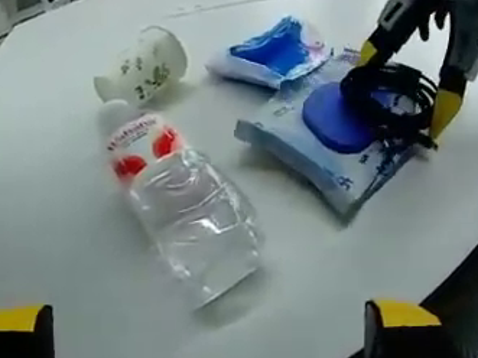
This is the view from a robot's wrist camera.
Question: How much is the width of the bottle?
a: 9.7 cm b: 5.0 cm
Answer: b: 5.0 cm

